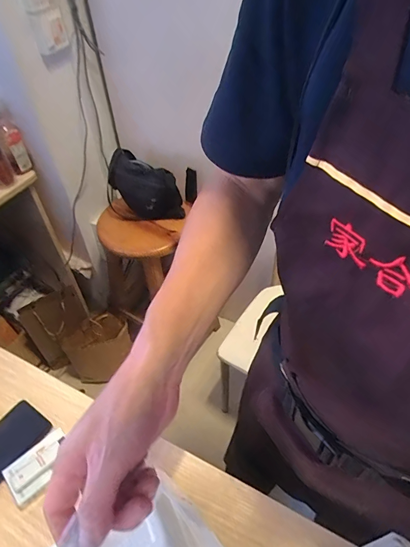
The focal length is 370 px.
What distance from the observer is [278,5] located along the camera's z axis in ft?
0.782

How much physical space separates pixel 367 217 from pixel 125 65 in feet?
3.549

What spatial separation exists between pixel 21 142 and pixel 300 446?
1.018 m

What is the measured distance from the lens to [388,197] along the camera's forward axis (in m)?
0.216

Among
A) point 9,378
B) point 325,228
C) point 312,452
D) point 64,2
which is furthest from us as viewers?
point 64,2

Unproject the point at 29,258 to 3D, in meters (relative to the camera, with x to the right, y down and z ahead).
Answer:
(-0.648, -0.054, 1.361)

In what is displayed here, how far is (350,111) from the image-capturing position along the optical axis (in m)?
0.214

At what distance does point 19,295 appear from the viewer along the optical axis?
1382mm

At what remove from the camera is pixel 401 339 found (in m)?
0.254

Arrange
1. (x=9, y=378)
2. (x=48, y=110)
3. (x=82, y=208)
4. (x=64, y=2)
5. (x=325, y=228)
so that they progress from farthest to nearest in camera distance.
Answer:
(x=82, y=208) → (x=48, y=110) → (x=64, y=2) → (x=9, y=378) → (x=325, y=228)

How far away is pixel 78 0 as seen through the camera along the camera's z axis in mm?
911

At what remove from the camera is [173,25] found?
46.24 inches

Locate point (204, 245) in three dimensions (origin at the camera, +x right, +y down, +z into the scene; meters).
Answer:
(-0.001, -0.027, 0.364)

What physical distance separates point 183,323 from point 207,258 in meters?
0.071

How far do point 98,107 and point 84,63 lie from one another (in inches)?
4.46

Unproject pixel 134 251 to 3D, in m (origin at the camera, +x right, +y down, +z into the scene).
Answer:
(-0.196, -0.061, 1.014)

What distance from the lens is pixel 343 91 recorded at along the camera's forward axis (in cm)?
21.3

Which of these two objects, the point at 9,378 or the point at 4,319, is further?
the point at 4,319

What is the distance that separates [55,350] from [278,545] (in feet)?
3.386

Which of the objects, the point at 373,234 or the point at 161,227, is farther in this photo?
the point at 161,227

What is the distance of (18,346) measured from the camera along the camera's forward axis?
1308mm

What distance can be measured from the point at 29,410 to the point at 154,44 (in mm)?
1117

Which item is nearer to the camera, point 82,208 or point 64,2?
point 64,2
